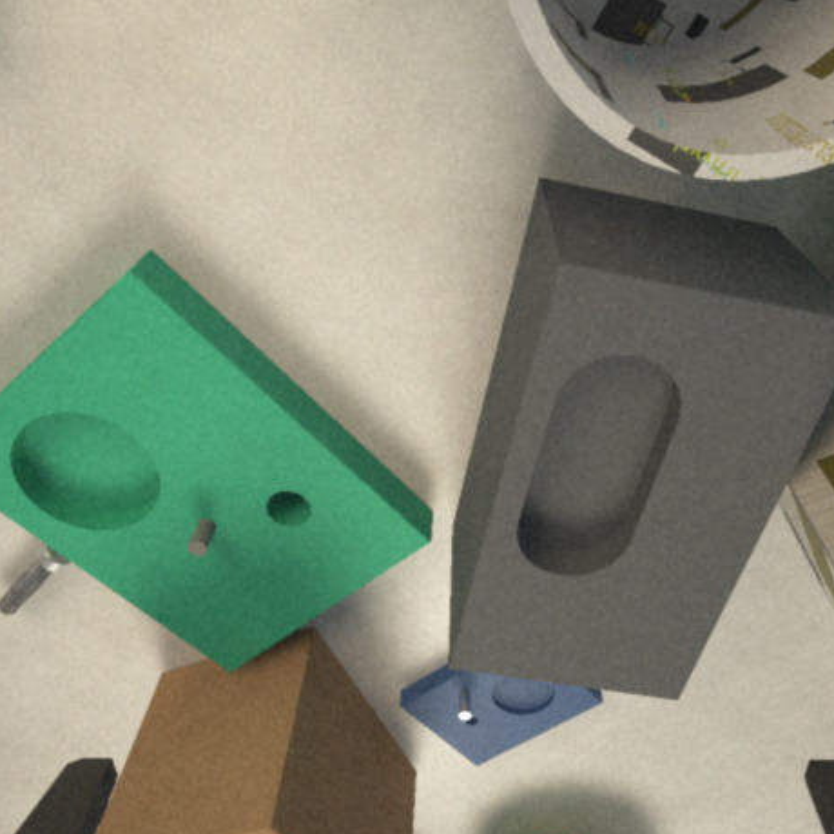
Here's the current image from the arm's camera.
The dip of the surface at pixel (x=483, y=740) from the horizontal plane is 0°.
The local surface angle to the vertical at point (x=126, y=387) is 90°.
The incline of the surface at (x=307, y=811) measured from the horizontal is 90°.
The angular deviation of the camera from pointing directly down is 32°.
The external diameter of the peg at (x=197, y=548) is 0.7 cm.
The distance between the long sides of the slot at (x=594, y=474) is 3.3 cm.
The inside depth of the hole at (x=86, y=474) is 1.0 cm.
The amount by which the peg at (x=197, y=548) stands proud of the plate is 1.2 cm.
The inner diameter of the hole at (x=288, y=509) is 1.6 cm.
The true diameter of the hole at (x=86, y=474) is 5.0 cm.
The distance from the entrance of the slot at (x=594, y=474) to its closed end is 1.0 cm.
